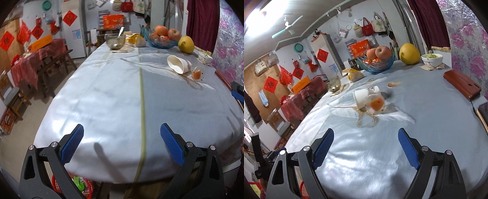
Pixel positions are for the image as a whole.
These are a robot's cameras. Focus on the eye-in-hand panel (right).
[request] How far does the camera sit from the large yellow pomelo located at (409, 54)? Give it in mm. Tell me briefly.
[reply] The large yellow pomelo located at (409, 54) has a depth from the camera of 410 mm.
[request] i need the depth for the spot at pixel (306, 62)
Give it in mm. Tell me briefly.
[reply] Seen from the camera, the spot at pixel (306, 62) lies at a depth of 2318 mm.
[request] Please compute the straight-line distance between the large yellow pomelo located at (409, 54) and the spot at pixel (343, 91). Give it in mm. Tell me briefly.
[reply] The large yellow pomelo located at (409, 54) and the spot at pixel (343, 91) are 407 mm apart.
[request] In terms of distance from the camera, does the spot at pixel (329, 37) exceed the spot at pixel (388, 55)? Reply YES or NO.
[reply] YES
